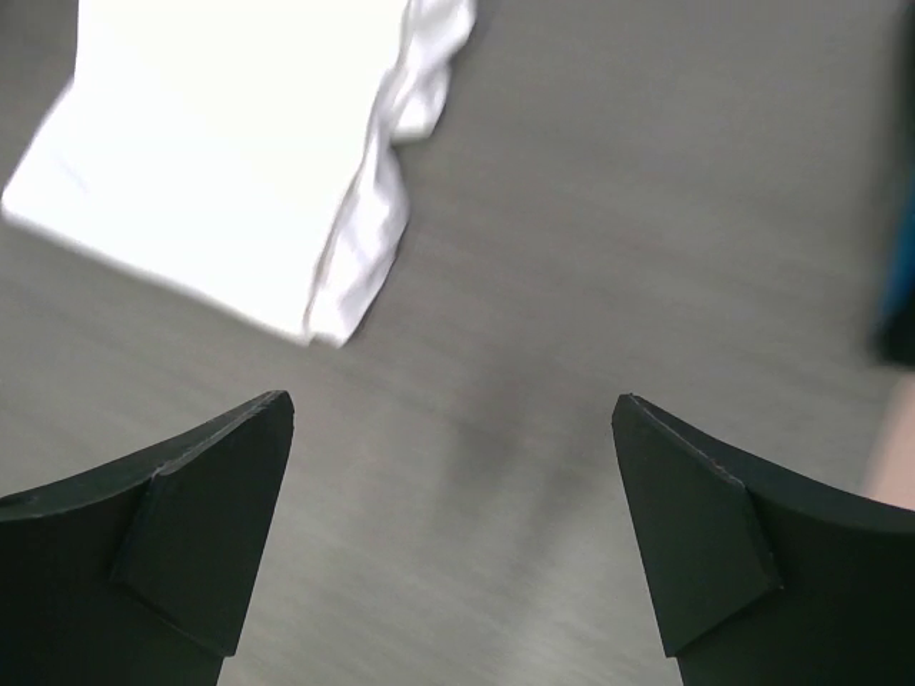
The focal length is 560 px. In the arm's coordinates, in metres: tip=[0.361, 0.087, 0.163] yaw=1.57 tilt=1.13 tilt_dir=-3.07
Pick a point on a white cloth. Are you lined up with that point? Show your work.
White cloth: at (210, 156)
Where the gripper would land if it went straight down: (496, 448)
Error right in the image ≈ -0.159 m
Error up in the image ≈ 0.163 m
Image right, in the arm's axes = (cos(yaw), sin(yaw)) = (cos(1.57), sin(1.57)) = (0.001, 1.000)
Image up, in the arm's axes = (-sin(yaw), cos(yaw)) = (-1.000, 0.001)
Move = error right · image right + error up · image up = -0.159 · (0.001, 1.000) + 0.163 · (-1.000, 0.001) = (-0.163, -0.159) m
New position = tip + move = (0.361, 0.087) + (-0.163, -0.159) = (0.198, -0.072) m
Distance to move = √((-0.163)² + (-0.159)²) = 0.228 m
Lined up (within 0.02 m)? 0.228 ≥ 0.02, so no
